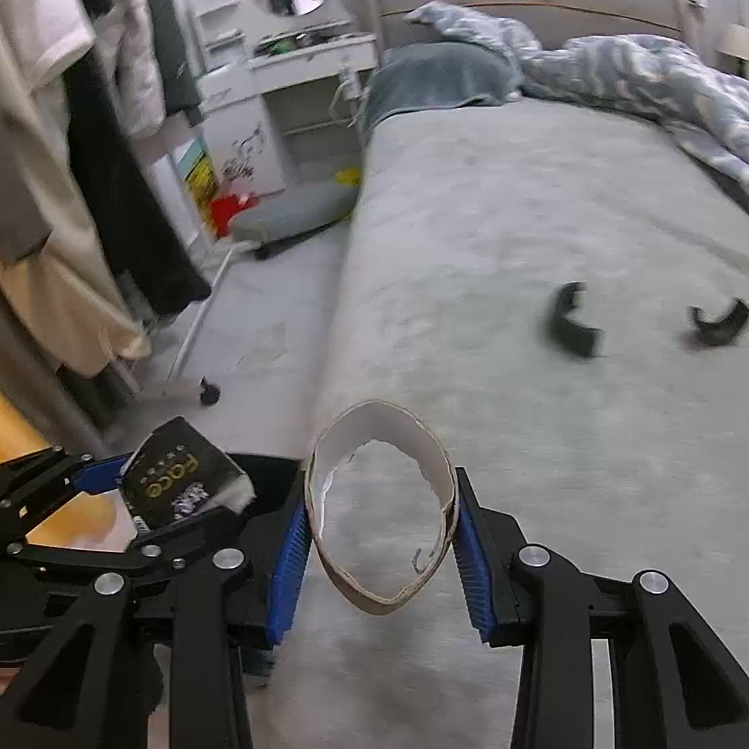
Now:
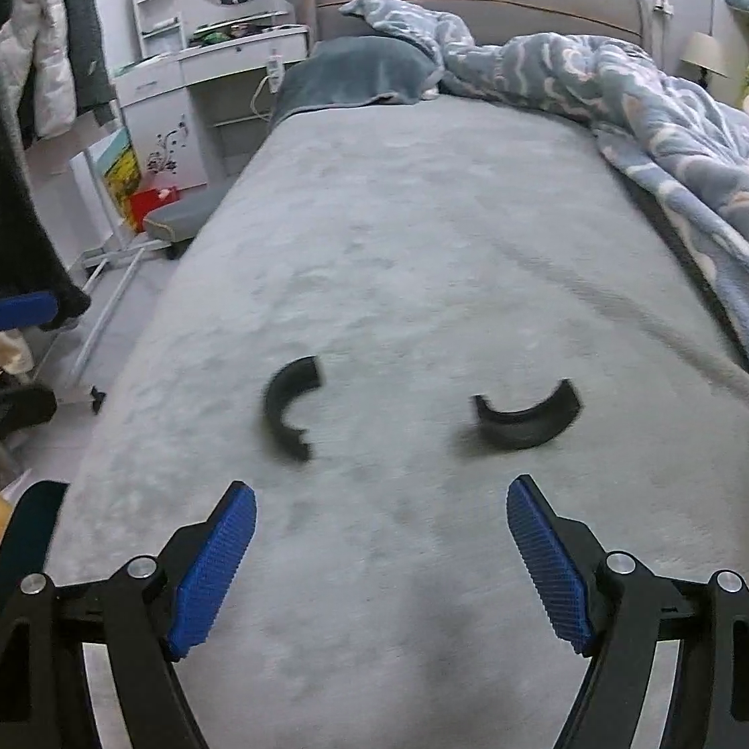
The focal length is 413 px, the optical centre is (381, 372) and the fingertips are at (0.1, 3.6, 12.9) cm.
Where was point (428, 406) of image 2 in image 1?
[654, 321]
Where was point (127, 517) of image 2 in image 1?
[449, 417]
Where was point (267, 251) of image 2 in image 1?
[462, 219]
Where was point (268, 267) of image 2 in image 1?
[473, 230]
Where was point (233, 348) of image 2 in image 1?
[480, 286]
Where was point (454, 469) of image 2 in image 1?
[688, 358]
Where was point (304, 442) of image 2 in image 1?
[594, 340]
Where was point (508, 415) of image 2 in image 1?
[709, 324]
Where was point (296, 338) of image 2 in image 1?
[536, 278]
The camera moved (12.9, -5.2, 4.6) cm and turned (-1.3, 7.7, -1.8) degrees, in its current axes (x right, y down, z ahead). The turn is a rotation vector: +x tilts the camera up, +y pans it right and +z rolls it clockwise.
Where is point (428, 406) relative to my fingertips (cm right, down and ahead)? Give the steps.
In image 1: (654, 321)
Lens distortion: too large to triangulate
Estimated depth ≈ 20.6 cm
Right of the camera = (x - centre x) · depth / focal length = (428 - 381) · 20.6 / 413 = 2.3 cm
Down from the camera = (y - centre y) · depth / focal length = (406 - 372) · 20.6 / 413 = 1.7 cm
From the fingertips = (right, down, depth) - fingertips = (2.3, 1.7, 20.6) - (0.1, 3.6, 12.9) = (2.2, -1.9, 7.7) cm
Between the fingers? no
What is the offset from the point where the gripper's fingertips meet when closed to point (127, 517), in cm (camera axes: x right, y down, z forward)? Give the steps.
In image 1: (449, 417)
Lens distortion: too large to triangulate
Estimated depth ≈ 16.7 cm
Right of the camera ≈ -12.5 cm
Down from the camera ≈ 7.2 cm
From the fingertips = (right, down, depth) - fingertips = (-12.5, 7.2, 16.7) - (0.1, 3.6, 12.9) = (-12.6, 3.6, 3.8) cm
Between the fingers? no
